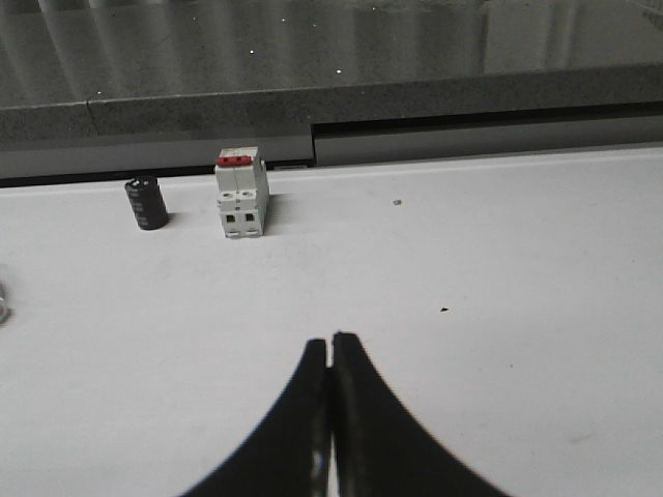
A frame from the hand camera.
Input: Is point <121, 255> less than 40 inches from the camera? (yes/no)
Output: yes
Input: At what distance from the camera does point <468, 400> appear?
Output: 12.3 inches
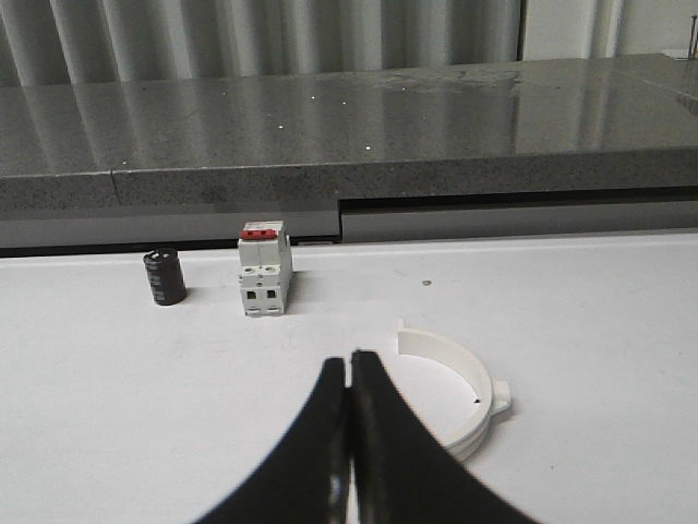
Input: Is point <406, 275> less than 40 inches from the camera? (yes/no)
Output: yes
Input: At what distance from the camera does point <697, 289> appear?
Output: 18.9 inches
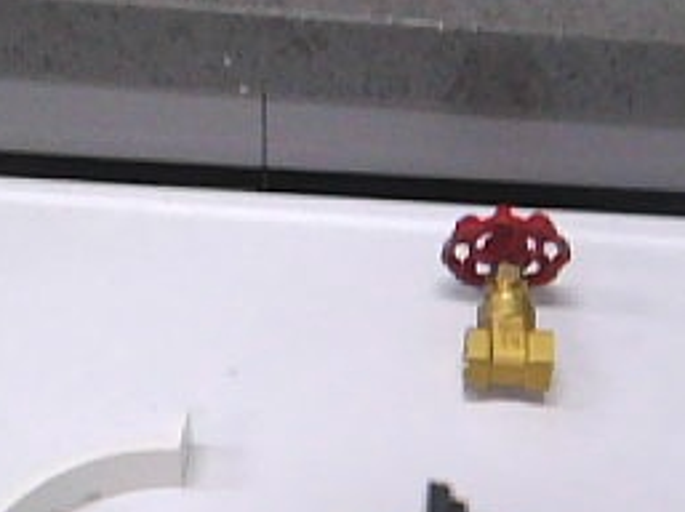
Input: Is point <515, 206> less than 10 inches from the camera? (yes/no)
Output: no
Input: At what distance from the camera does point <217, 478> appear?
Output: 18.6 inches
